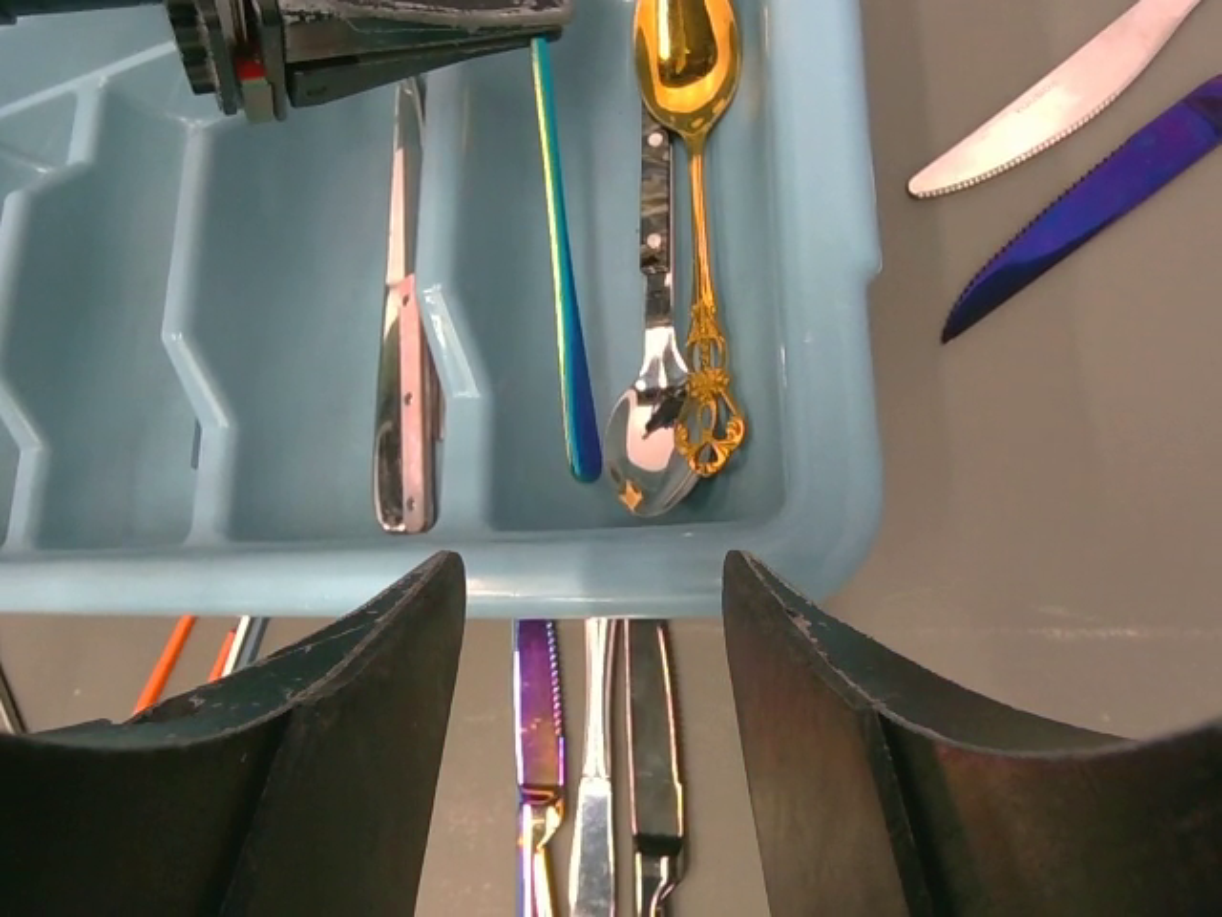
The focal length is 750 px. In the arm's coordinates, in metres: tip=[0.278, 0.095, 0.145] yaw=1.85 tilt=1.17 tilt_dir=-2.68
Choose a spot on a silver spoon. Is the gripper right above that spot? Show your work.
Silver spoon: at (652, 476)
Spot straight below the gripper: (660, 586)
Offset right in the picture ≈ -0.024 m
Offset up in the picture ≈ 0.044 m
Picture right, in the arm's axes = (cos(yaw), sin(yaw)) = (cos(1.85), sin(1.85)) = (-0.276, 0.961)
Picture up, in the arm's axes = (-sin(yaw), cos(yaw)) = (-0.961, -0.276)
Move = offset right × picture right + offset up × picture up = -0.024 × (-0.276, 0.961) + 0.044 × (-0.961, -0.276) = (-0.036, -0.035) m
New position = tip + move = (0.278, 0.095) + (-0.036, -0.035) = (0.242, 0.060) m
Length of the move = √((-0.036)² + (-0.035)²) = 0.050 m
Lined up (within 0.02 m)? 0.050 ≥ 0.02, so no
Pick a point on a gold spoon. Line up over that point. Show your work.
Gold spoon: at (690, 58)
Spot straight below the gripper: (660, 586)
Offset right in the picture ≈ -0.002 m
Offset up in the picture ≈ 0.209 m
Picture right, in the arm's axes = (cos(yaw), sin(yaw)) = (cos(1.85), sin(1.85)) = (-0.276, 0.961)
Picture up, in the arm's axes = (-sin(yaw), cos(yaw)) = (-0.961, -0.276)
Move = offset right × picture right + offset up × picture up = -0.002 × (-0.276, 0.961) + 0.209 × (-0.961, -0.276) = (-0.200, -0.060) m
New position = tip + move = (0.278, 0.095) + (-0.200, -0.060) = (0.078, 0.035) m
Length of the move = √((-0.200)² + (-0.060)²) = 0.209 m
Lined up to begin with (within 0.02 m)? 0.209 ≥ 0.02, so no
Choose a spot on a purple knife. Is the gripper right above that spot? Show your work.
Purple knife: at (537, 654)
Spot straight below the gripper: (660, 586)
Offset right in the picture ≈ -0.081 m
Offset up in the picture ≈ -0.015 m
Picture right, in the arm's axes = (cos(yaw), sin(yaw)) = (cos(1.85), sin(1.85)) = (-0.276, 0.961)
Picture up, in the arm's axes = (-sin(yaw), cos(yaw)) = (-0.961, -0.276)
Move = offset right × picture right + offset up × picture up = -0.081 × (-0.276, 0.961) + (-0.015) × (-0.961, -0.276) = (0.037, -0.074) m
New position = tip + move = (0.278, 0.095) + (0.037, -0.074) = (0.315, 0.021) m
Length of the move = √(0.037² + (-0.074)²) = 0.083 m
Lined up (within 0.02 m)? 0.083 ≥ 0.02, so no
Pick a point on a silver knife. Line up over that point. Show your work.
Silver knife: at (1114, 58)
Spot straight below the gripper: (660, 586)
Offset right in the picture ≈ 0.142 m
Offset up in the picture ≈ 0.183 m
Picture right, in the arm's axes = (cos(yaw), sin(yaw)) = (cos(1.85), sin(1.85)) = (-0.276, 0.961)
Picture up, in the arm's axes = (-sin(yaw), cos(yaw)) = (-0.961, -0.276)
Move = offset right × picture right + offset up × picture up = 0.142 × (-0.276, 0.961) + 0.183 × (-0.961, -0.276) = (-0.215, 0.086) m
New position = tip + move = (0.278, 0.095) + (-0.215, 0.086) = (0.063, 0.181) m
Length of the move = √((-0.215)² + 0.086²) = 0.232 m
Lined up to begin with (within 0.02 m)? 0.232 ≥ 0.02, so no
